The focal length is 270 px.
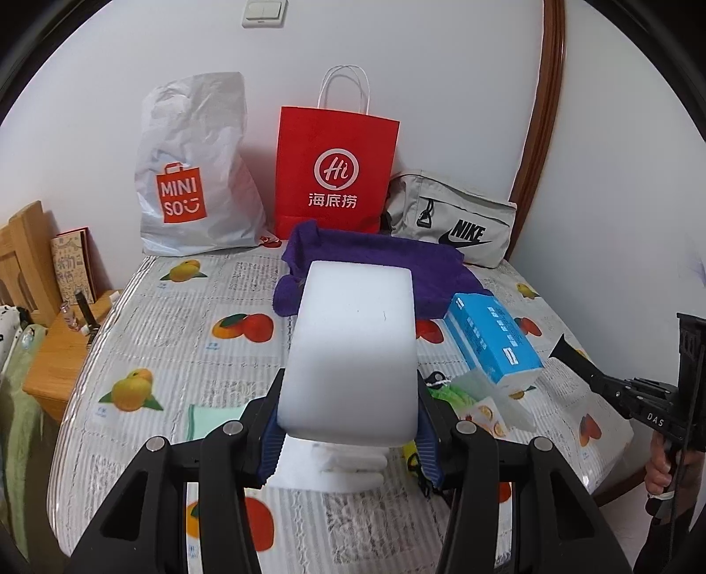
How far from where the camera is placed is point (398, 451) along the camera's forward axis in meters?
0.24

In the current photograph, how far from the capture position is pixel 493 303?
373 millimetres

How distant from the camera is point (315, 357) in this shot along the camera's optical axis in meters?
0.10

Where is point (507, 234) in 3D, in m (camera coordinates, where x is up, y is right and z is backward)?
(0.185, 0.403, -0.586)

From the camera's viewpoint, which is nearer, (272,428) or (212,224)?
(272,428)

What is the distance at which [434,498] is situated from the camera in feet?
0.67

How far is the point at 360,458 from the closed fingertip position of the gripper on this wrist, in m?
0.15

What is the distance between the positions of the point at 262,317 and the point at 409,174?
0.42m

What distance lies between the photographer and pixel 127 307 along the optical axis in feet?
1.03

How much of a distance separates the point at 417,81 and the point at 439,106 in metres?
0.09

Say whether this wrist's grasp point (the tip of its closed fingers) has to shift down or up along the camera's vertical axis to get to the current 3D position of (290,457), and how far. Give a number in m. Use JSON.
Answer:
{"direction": "down", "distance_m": 0.105}

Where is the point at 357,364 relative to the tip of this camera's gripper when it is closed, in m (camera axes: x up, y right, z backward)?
(0.014, 0.003, 0.033)

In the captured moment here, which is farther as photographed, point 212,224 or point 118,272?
point 118,272

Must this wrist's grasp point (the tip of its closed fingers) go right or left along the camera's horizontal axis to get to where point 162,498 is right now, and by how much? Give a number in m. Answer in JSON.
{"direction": "left", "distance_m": 0.048}

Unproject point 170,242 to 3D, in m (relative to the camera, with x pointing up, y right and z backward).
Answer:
(0.118, -0.328, -0.411)

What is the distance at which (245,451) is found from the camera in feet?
0.23

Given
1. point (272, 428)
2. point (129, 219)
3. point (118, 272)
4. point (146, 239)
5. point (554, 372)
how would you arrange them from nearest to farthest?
point (272, 428), point (554, 372), point (146, 239), point (129, 219), point (118, 272)

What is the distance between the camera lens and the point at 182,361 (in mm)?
276

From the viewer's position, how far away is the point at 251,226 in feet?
1.52

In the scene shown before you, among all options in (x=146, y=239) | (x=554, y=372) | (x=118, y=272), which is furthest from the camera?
(x=118, y=272)

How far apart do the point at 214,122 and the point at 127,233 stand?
1.412 feet

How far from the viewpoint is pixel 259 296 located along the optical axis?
391 millimetres

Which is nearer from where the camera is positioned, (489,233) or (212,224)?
(212,224)

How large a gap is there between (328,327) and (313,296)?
19 mm

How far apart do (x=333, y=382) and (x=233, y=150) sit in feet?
1.33

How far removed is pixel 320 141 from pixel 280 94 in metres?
0.18

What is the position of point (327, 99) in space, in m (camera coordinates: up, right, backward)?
(0.452, -0.047, -0.462)
